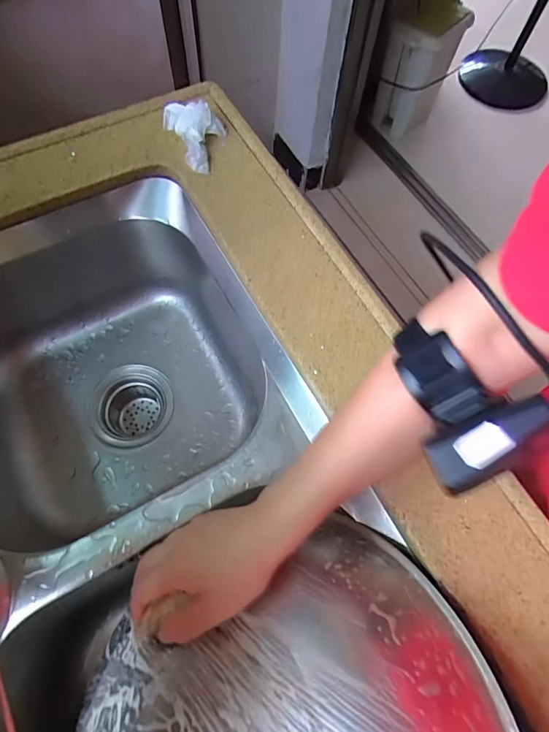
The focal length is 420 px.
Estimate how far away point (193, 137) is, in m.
0.436
